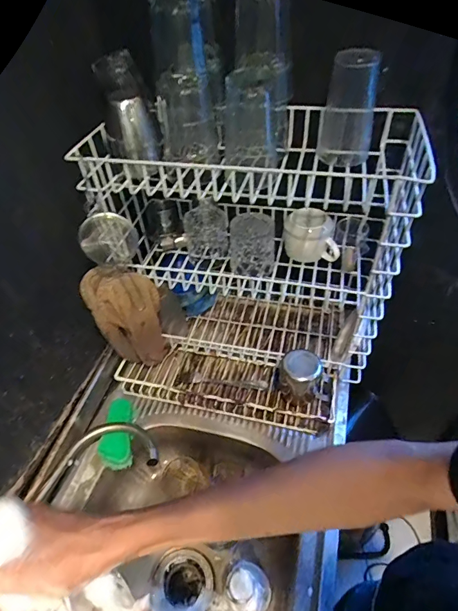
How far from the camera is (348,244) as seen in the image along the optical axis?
2.403 ft

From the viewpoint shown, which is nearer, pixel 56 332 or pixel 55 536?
pixel 55 536

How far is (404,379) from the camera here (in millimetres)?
1096

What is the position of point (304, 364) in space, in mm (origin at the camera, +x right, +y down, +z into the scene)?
(140, 109, 699)

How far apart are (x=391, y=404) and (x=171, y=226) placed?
87.3 centimetres

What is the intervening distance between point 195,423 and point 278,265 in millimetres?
350

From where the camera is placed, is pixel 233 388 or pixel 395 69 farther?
pixel 233 388

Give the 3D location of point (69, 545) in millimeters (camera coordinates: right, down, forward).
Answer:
(-117, 175, 276)

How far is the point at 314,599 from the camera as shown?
1.806ft

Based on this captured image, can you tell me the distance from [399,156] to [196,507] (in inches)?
24.00

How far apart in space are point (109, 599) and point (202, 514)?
0.115m

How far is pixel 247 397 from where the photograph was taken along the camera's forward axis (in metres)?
0.771

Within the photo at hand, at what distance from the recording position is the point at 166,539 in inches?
11.64

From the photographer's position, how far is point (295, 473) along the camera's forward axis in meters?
0.317

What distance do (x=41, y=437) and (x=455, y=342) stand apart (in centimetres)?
95.2

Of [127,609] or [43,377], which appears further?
[43,377]

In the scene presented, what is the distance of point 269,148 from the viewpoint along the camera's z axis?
0.541m

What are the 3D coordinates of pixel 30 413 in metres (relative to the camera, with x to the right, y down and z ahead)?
(-0.317, 0.172, 0.605)

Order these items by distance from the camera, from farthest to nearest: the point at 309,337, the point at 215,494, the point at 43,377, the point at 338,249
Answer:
the point at 309,337, the point at 338,249, the point at 43,377, the point at 215,494

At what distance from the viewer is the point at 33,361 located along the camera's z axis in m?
0.593

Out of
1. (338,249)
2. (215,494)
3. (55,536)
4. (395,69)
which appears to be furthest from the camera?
(338,249)

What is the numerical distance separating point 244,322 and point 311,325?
15.5 centimetres

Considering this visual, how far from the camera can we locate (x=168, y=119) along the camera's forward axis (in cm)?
51.3
